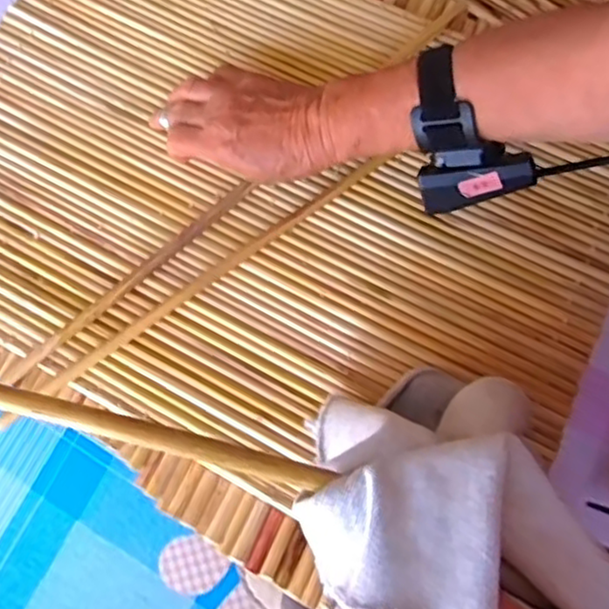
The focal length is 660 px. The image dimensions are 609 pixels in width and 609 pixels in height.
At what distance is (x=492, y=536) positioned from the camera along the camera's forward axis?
0.969 ft

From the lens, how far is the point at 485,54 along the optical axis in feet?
1.138

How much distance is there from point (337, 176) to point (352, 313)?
0.328 feet

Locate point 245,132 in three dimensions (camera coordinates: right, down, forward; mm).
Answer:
(-39, -116, 419)

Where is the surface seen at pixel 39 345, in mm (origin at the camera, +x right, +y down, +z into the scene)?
(-185, 23, 463)

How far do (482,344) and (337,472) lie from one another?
7.08 inches

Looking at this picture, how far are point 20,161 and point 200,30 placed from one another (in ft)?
0.584

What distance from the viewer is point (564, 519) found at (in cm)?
32.9

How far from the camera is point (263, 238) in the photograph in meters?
0.482

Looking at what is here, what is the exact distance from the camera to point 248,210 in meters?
0.484

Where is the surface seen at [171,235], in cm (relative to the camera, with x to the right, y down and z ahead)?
(-9.9, -5.5, 47.8)

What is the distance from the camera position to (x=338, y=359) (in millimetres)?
475

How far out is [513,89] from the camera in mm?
343

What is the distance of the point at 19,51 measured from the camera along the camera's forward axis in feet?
1.585

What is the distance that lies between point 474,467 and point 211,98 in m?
0.273

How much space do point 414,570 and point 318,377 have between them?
0.599 ft

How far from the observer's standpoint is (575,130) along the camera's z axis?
0.346 m
